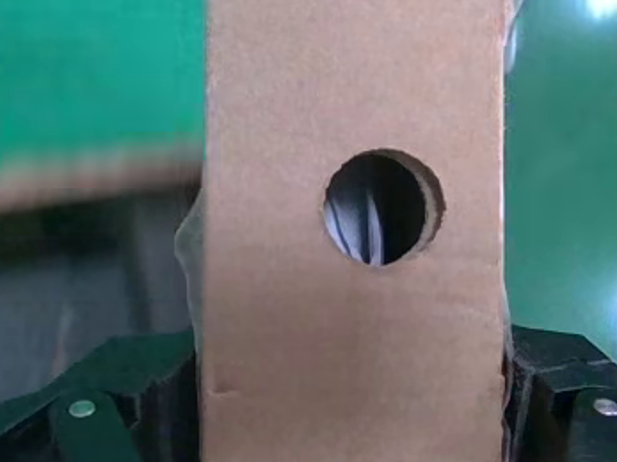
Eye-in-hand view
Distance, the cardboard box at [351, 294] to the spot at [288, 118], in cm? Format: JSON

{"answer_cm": 3.1}

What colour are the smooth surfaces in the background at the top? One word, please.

Green

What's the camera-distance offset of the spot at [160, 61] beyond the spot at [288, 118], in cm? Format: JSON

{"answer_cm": 44.9}

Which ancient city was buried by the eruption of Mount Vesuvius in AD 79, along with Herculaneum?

Pompeii was buried by that eruption.

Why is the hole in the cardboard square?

The hole in the cardboard is actually round, not square.

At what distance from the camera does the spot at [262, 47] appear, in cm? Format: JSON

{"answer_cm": 13.0}

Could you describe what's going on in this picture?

A plain brown cardboard piece with a round hole fills the middle of the view, with dark gripper parts on either side of it near the bottom. Something pale is visible inside the hole. Behind it are green surfaces, and the left side of the background is blurry.

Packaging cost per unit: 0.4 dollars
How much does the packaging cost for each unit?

0.4 dollars

